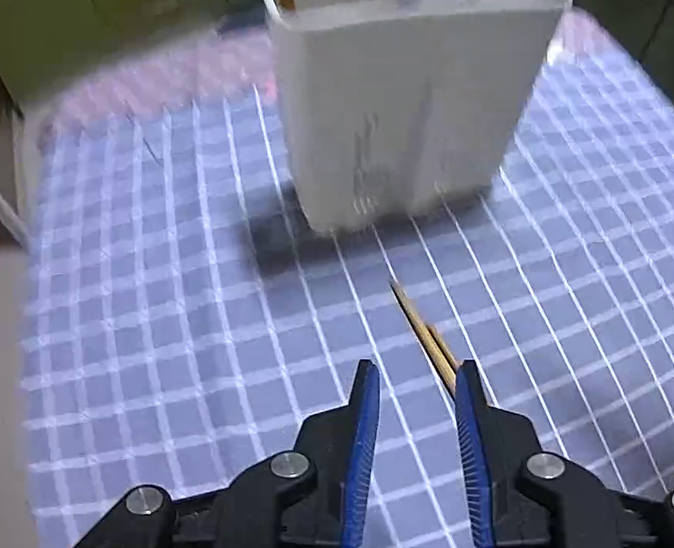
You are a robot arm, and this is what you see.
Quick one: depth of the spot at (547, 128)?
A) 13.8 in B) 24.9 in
A)

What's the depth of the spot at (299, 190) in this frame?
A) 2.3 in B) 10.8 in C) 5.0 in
B)

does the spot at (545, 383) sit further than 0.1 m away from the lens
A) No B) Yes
B)

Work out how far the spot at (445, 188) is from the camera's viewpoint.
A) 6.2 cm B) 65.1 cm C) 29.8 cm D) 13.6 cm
C)

